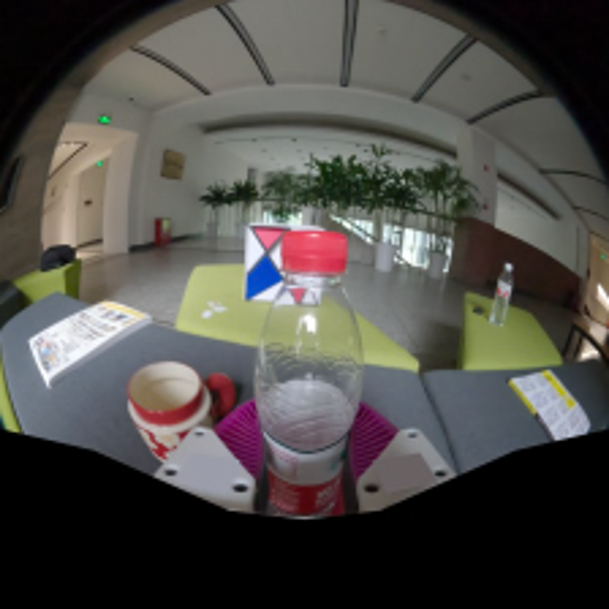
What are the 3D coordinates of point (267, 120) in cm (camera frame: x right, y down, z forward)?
(-85.9, -423.1, 423.1)

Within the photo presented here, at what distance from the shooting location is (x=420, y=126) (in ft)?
10.848

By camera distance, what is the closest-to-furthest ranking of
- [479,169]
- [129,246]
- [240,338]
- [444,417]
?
1. [444,417]
2. [240,338]
3. [479,169]
4. [129,246]

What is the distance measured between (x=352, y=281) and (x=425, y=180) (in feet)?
6.970

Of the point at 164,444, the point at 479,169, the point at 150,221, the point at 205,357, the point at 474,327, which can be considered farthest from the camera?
the point at 150,221

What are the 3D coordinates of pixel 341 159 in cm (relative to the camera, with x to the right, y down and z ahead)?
(52.5, -209.5, 295.9)

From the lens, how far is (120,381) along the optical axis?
27.5cm

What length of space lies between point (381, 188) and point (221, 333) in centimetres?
341.5

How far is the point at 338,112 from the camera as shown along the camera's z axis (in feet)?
11.651

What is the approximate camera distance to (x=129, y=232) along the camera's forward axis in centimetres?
345.9

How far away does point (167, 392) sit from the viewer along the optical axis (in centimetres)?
19.9

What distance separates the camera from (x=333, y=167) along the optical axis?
9.696 ft

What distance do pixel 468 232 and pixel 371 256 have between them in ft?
6.328

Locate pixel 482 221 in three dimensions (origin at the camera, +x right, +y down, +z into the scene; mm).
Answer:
(3129, -1447, 3103)

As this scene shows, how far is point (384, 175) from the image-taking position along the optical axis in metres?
3.034

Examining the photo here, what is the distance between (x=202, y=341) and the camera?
44.2 cm

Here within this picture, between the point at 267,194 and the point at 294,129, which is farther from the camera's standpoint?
the point at 267,194

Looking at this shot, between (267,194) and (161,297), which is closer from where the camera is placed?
(161,297)

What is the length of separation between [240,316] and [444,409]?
476 millimetres

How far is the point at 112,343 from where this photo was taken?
36.3 cm

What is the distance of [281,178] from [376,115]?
9.046 feet

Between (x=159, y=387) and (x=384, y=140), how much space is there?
20.314 ft

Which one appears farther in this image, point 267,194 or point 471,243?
point 267,194
